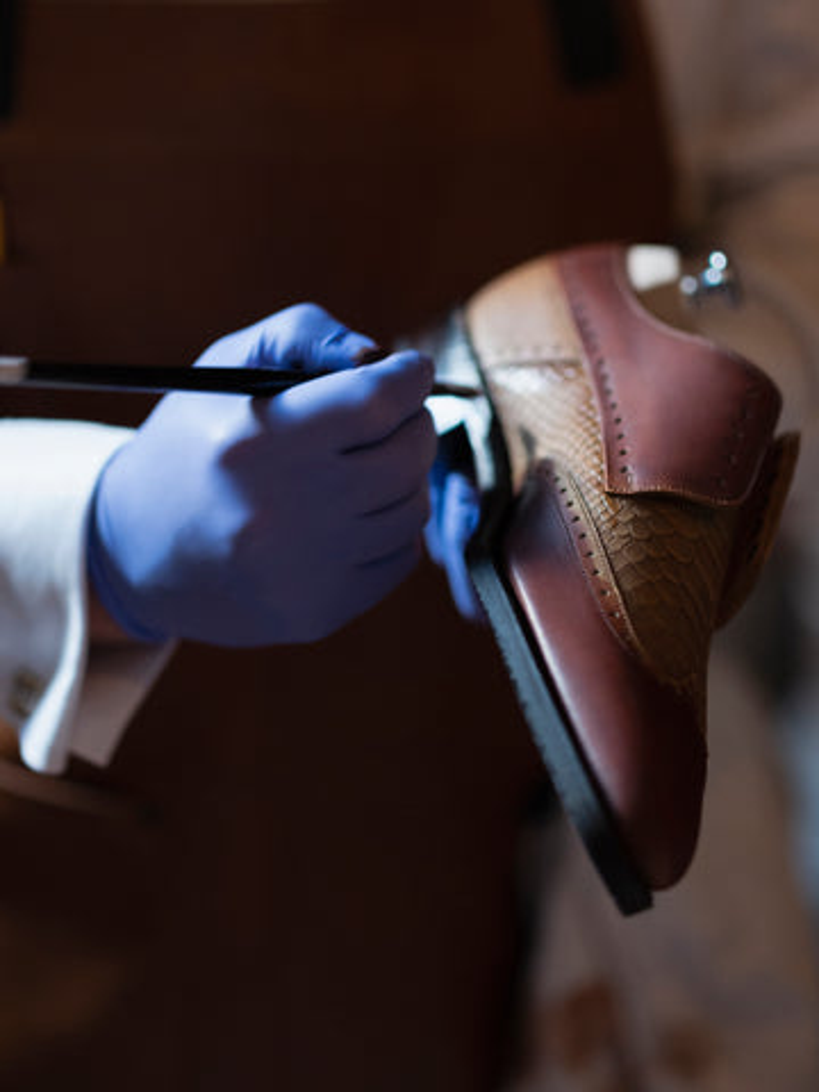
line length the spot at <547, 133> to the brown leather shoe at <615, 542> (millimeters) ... 274
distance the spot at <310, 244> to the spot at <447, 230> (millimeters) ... 78
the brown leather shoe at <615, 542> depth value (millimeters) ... 500
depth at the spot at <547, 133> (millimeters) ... 669
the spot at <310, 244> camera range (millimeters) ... 625
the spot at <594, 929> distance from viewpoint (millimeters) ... 712
